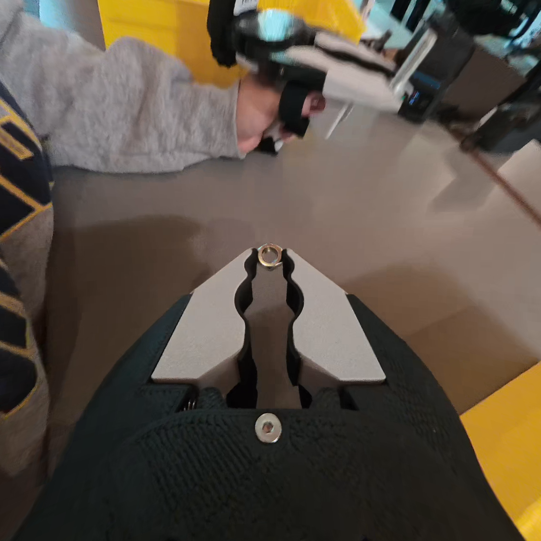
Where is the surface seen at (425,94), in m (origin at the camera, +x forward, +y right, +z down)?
(0.349, 0.238, -0.271)

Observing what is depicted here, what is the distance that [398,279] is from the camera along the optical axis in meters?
0.247

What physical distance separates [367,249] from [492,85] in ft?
1.460

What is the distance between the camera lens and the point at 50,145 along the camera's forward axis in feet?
0.717

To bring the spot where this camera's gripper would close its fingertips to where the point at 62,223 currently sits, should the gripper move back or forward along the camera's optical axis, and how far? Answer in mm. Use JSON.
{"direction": "forward", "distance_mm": 64}

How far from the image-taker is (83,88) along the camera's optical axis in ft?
0.670

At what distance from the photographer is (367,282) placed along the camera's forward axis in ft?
0.787

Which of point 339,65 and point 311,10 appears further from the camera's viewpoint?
point 311,10

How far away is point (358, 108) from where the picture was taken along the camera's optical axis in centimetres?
38.0

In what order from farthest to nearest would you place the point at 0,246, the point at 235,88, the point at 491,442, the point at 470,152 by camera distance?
the point at 470,152, the point at 235,88, the point at 0,246, the point at 491,442

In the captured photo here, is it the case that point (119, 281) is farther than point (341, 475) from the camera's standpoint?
Yes

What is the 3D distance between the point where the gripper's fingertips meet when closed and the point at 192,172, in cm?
18.0

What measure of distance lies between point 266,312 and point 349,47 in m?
0.247

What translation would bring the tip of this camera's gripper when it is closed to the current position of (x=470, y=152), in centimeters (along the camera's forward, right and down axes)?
(22.0, 33.0, -18.1)

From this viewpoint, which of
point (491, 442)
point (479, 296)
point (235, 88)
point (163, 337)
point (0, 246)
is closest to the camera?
point (163, 337)

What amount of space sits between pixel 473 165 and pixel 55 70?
1.766ft

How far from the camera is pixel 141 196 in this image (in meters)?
0.244

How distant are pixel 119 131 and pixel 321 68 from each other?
0.643ft

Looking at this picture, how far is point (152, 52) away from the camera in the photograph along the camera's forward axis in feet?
0.718

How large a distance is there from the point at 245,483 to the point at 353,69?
0.251 m

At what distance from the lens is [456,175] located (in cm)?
34.1

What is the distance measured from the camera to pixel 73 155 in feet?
0.743

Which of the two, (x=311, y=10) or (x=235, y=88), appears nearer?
(x=235, y=88)

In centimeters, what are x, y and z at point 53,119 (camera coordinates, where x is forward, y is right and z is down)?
(21.2, -20.2, -14.1)

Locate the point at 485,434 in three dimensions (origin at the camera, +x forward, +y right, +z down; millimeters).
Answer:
(141, 134, 102)

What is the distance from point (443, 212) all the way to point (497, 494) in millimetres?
302

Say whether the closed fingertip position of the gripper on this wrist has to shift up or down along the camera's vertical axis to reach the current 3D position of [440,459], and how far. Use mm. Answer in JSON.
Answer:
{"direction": "down", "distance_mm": 53}
